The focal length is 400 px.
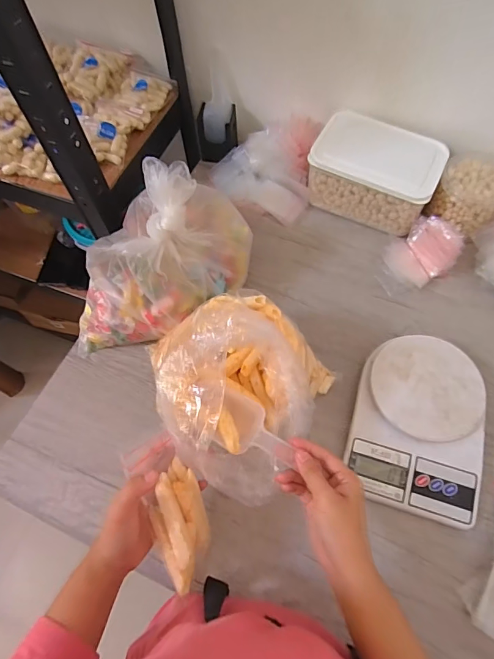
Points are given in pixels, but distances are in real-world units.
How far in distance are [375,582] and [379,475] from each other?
150 millimetres

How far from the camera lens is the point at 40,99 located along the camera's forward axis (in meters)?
0.44

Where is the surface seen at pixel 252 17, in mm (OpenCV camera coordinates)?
(8, -479, 611)

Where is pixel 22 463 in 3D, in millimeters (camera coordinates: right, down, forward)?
(-282, 169, 502)

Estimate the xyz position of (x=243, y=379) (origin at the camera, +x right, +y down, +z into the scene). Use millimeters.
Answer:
(-4, 57, 457)

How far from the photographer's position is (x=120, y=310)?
51.8 centimetres

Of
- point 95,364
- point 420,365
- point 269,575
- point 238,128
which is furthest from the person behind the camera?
point 238,128

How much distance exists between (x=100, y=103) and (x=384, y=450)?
65.9 centimetres

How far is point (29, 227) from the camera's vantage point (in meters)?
1.04

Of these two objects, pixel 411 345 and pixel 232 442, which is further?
pixel 411 345

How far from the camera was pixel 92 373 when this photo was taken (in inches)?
21.65

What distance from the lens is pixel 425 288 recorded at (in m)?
0.59

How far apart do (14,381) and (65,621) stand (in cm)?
124.4

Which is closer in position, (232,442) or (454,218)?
(232,442)

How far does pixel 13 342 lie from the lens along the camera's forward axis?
4.733 feet

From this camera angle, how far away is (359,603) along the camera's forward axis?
32.3 cm

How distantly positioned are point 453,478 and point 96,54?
81.7cm

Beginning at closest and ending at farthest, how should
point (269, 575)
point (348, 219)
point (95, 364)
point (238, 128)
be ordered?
point (269, 575)
point (95, 364)
point (348, 219)
point (238, 128)

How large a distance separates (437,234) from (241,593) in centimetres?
51.2

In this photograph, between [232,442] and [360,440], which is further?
[360,440]

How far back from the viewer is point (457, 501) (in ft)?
1.47

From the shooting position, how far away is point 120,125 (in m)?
0.60

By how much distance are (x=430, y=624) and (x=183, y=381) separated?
0.35 m
